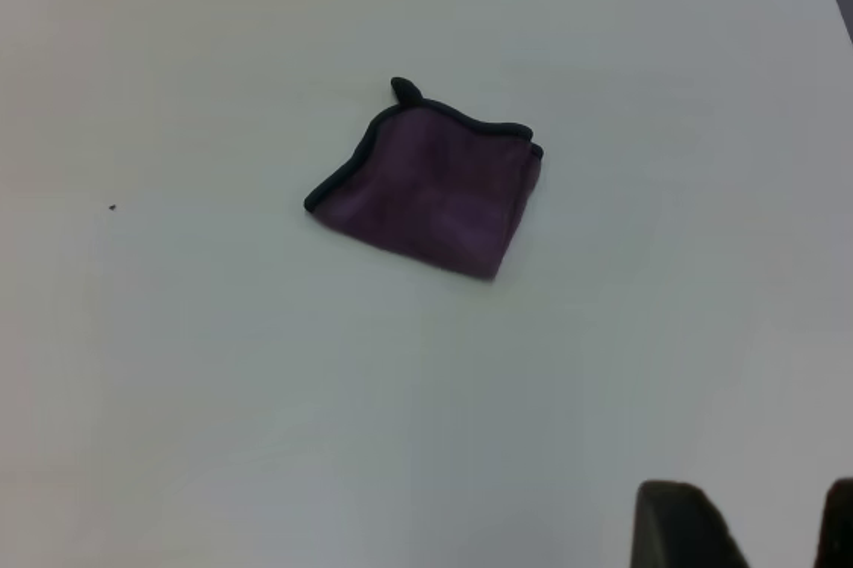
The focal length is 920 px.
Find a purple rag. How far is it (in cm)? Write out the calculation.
Location: (437, 184)
Edge pixels: (357, 150), (522, 214)
Size in the image = sqrt((522 - 357)^2 + (214 - 150)^2) = 177 px
Real size: about 11.6 cm
Depth = focal length * real size / size in the image = 920 * 11.6 / 177 = 60.3 cm
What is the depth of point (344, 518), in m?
0.482
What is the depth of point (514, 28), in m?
0.687
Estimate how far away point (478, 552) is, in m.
0.476
